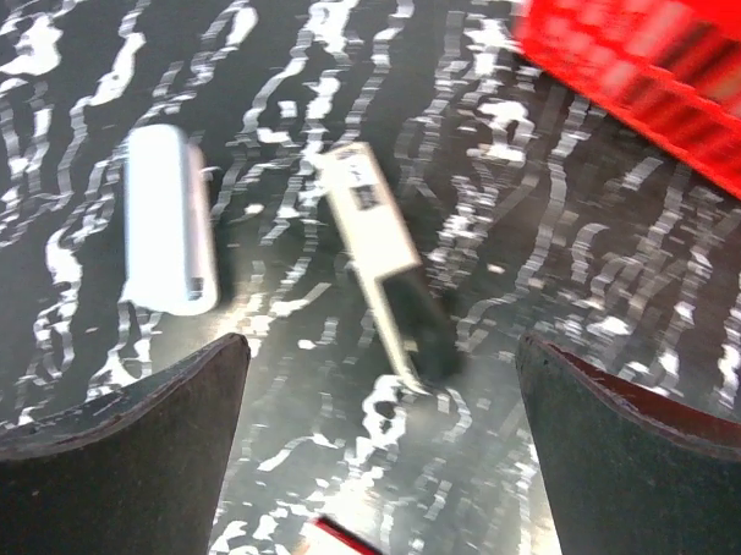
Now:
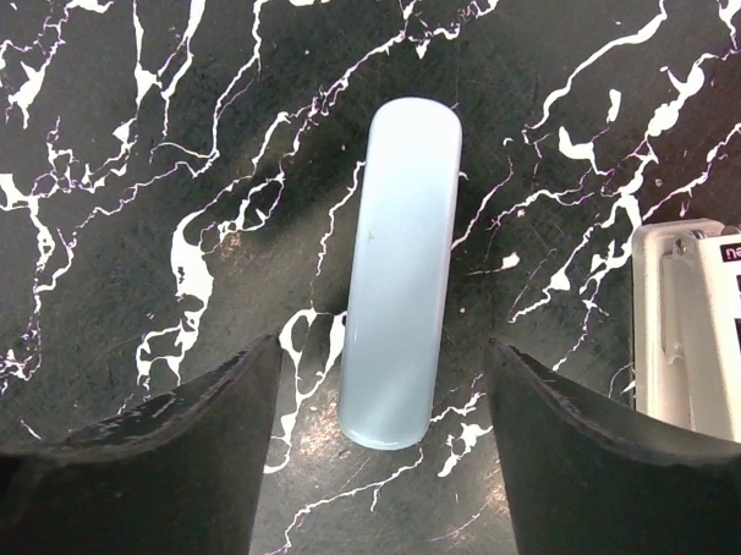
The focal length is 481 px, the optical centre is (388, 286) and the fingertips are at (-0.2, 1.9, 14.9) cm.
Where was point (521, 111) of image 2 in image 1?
[232, 126]
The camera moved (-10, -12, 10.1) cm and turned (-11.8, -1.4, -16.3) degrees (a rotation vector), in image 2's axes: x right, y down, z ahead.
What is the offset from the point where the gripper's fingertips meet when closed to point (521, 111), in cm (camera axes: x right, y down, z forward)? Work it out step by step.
Match in image 1: (232, 126)
Lens distortion: small
With the camera's turn undone = (232, 126) rotated by (11.8, 1.4, 16.3) degrees = (300, -33)
Parallax in x = 300 - 521 = -221 px
Pixels from centre = 300 - 388 = -88 px
Depth = (focal length * move right - pixels from centre * move ahead) / parallax = (481 * (-10) - (-88) * 10.1) / (-221) = (-4810 - (-888.8)) / (-221) = -3921.2 / (-221) = 17.7 cm
Right of the camera = (x - centre x) * depth / focal length = (521 - 388) * 17.7 / 481 = 4.9 cm
Down from the camera = (y - centre y) * depth / focal length = (111 - 286) * 17.7 / 481 = -6.4 cm
Offset = (right, down, depth) - fingertips = (4.9, -6.4, 17.7) - (-0.2, 1.9, 14.9) = (5.1, -8.3, 2.8) cm
Is that point where the fingertips would close? no
